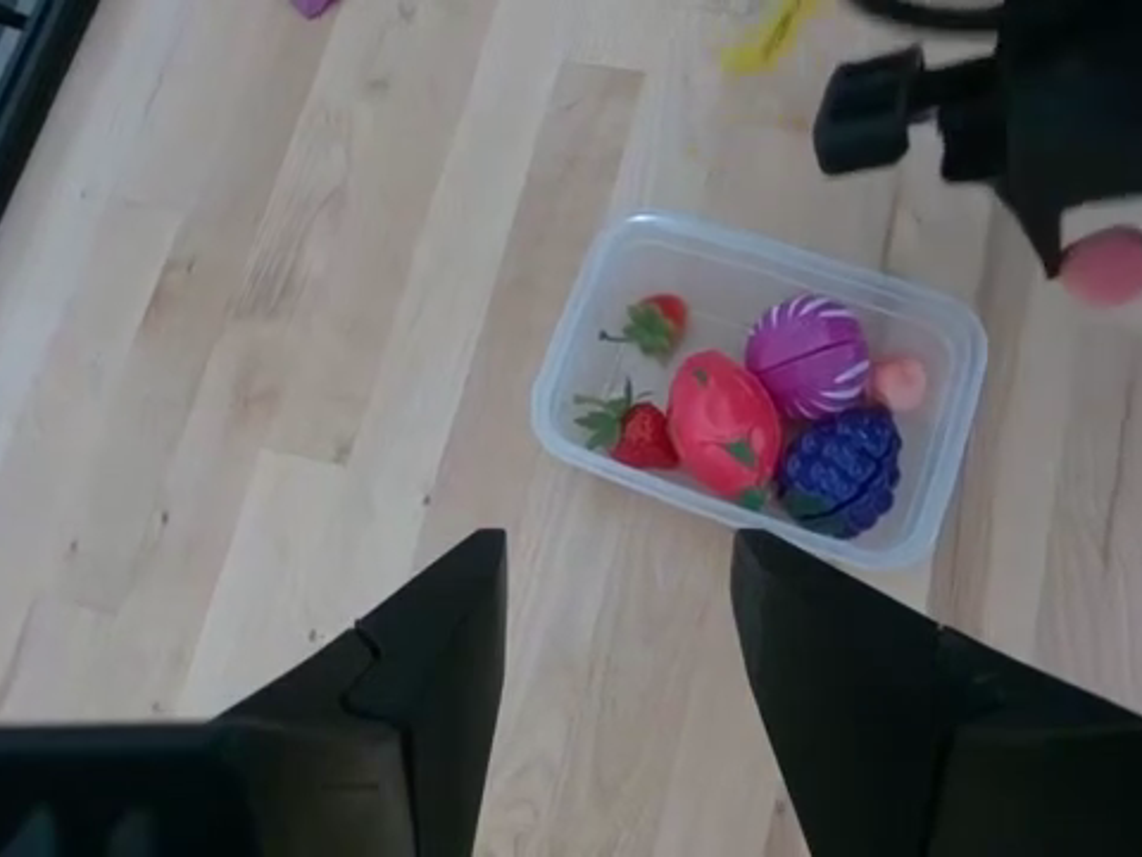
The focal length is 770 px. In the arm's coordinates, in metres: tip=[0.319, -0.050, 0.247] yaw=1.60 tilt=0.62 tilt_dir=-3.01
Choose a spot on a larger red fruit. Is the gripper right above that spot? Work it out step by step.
Larger red fruit: at (726, 424)
Spot straight below the gripper: (623, 623)
Error right in the image ≈ 0.044 m
Error up in the image ≈ 0.078 m
Image right, in the arm's axes = (cos(yaw), sin(yaw)) = (cos(1.60), sin(1.60)) = (-0.029, 1.000)
Image up, in the arm's axes = (-sin(yaw), cos(yaw)) = (-1.000, -0.029)
Move = error right * image right + error up * image up = 0.044 * (-0.029, 1.000) + 0.078 * (-1.000, -0.029) = (-0.079, 0.042) m
Goal = tip + move = (0.319, -0.050) + (-0.079, 0.042) = (0.240, -0.008) m
Distance to move = sqrt((-0.079)^2 + 0.042^2) = 0.089 m
Lined up (within 0.02 m)? 0.089 >= 0.02, so no
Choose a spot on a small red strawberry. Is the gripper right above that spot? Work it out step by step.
Small red strawberry: at (657, 317)
Spot straight below the gripper: (623, 623)
Error right in the image ≈ 0.020 m
Error up in the image ≈ 0.142 m
Image right, in the arm's axes = (cos(yaw), sin(yaw)) = (cos(1.60), sin(1.60)) = (-0.029, 1.000)
Image up, in the arm's axes = (-sin(yaw), cos(yaw)) = (-1.000, -0.029)
Move = error right * image right + error up * image up = 0.020 * (-0.029, 1.000) + 0.142 * (-1.000, -0.029) = (-0.143, 0.016) m
Goal = tip + move = (0.319, -0.050) + (-0.143, 0.016) = (0.176, -0.034) m
Distance to move = sqrt((-0.143)^2 + 0.016^2) = 0.144 m
Lined up (within 0.02 m)? 0.144 >= 0.02, so no
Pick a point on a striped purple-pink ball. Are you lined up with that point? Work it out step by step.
Striped purple-pink ball: at (805, 348)
Spot straight below the gripper: (623, 623)
Error right in the image ≈ 0.079 m
Error up in the image ≈ 0.111 m
Image right, in the arm's axes = (cos(yaw), sin(yaw)) = (cos(1.60), sin(1.60)) = (-0.029, 1.000)
Image up, in the arm's axes = (-sin(yaw), cos(yaw)) = (-1.000, -0.029)
Move = error right * image right + error up * image up = 0.079 * (-0.029, 1.000) + 0.111 * (-1.000, -0.029) = (-0.113, 0.076) m
Goal = tip + move = (0.319, -0.050) + (-0.113, 0.076) = (0.206, 0.026) m
Distance to move = sqrt((-0.113)^2 + 0.076^2) = 0.136 m
Lined up (within 0.02 m)? 0.136 >= 0.02, so no
